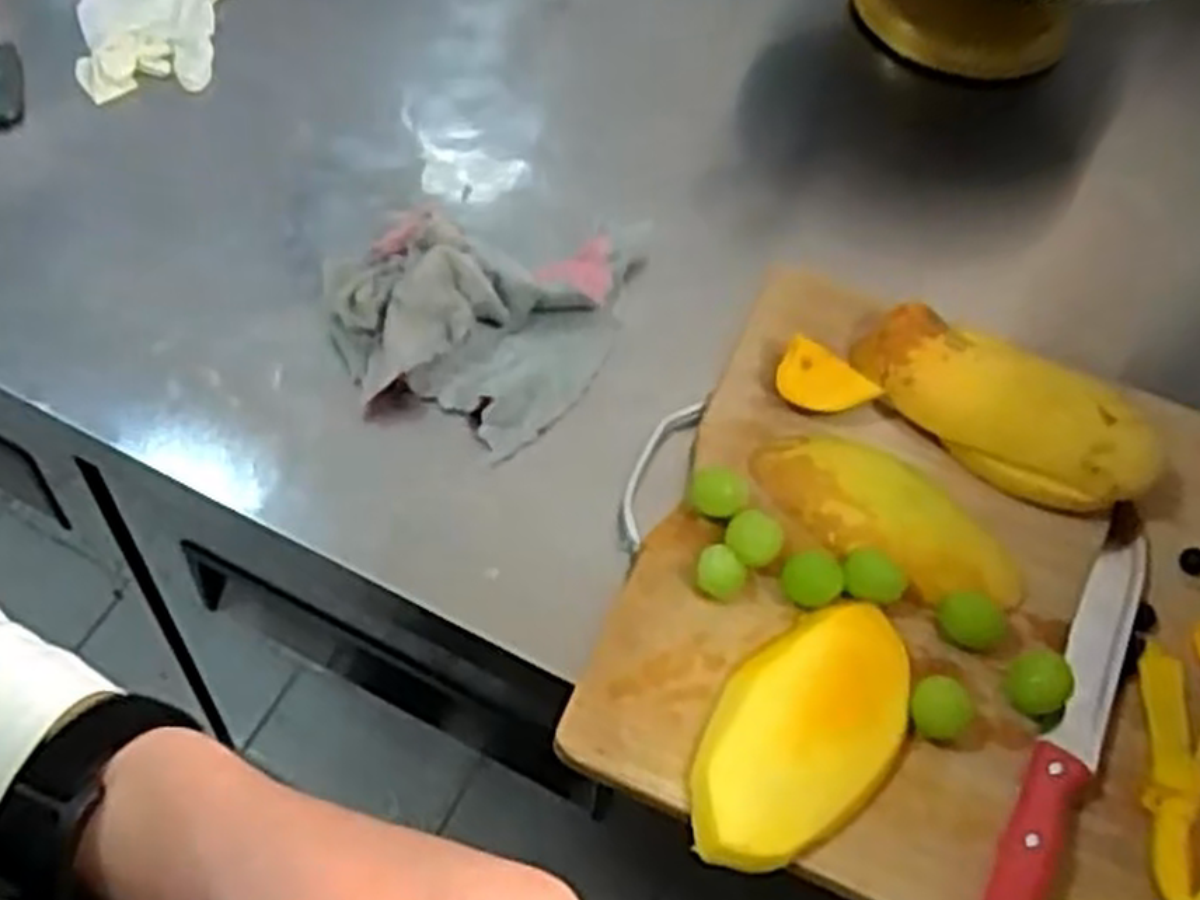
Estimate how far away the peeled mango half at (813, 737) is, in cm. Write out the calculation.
Edges: (903, 639), (694, 848)
True size: about 14.1 cm
Size in the image = sqrt((903 - 694)^2 + (848 - 639)^2) = 296 px
Focal length: about 1120 px
Depth = focal length * true size / size in the image = 1120 * 14.1 / 296 = 53.4 cm
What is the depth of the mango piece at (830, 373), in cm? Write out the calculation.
Edges: (782, 348), (877, 401)
True size: about 6.2 cm
Size in the image = sqrt((877 - 782)^2 + (401 - 348)^2) = 109 px
Depth = focal length * true size / size in the image = 1120 * 6.2 / 109 = 63.7 cm
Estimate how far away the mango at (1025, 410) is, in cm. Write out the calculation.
Edges: (849, 350), (1159, 482)
True size: about 19.2 cm
Size in the image = sqrt((1159 - 849)^2 + (482 - 350)^2) = 337 px
Depth = focal length * true size / size in the image = 1120 * 19.2 / 337 = 63.8 cm
